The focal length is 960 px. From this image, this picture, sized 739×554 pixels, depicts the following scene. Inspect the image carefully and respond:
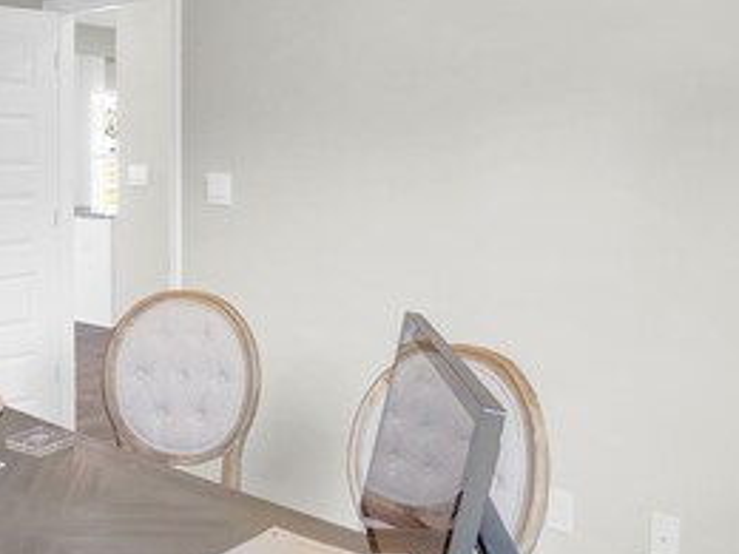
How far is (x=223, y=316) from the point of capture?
2.60 m

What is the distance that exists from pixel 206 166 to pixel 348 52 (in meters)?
0.85

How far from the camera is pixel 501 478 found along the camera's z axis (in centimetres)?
191

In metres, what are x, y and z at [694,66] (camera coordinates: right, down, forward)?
(0.86, -0.57, 2.68)

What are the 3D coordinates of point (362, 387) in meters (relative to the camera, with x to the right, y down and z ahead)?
(-0.04, 0.38, 3.46)

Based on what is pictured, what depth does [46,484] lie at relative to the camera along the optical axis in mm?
1823

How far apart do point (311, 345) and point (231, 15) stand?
132cm

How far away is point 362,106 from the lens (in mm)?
3336

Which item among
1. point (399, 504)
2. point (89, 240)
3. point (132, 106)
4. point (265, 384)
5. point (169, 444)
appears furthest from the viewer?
point (89, 240)

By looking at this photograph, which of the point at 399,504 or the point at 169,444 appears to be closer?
the point at 399,504

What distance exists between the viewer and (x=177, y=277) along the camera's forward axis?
3.96m

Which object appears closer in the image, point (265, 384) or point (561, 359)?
point (561, 359)

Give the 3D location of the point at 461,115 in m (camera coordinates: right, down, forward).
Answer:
(0.29, -0.52, 3.10)

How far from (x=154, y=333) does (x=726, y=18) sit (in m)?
1.73

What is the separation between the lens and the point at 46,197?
439cm

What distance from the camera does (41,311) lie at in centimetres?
445

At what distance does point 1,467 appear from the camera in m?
1.89

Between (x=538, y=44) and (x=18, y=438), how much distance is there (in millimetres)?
1863

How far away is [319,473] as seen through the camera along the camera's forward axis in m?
3.61

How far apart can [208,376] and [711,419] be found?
1332 mm

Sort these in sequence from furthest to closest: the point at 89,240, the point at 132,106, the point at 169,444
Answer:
the point at 89,240, the point at 132,106, the point at 169,444

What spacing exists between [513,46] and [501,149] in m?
0.32
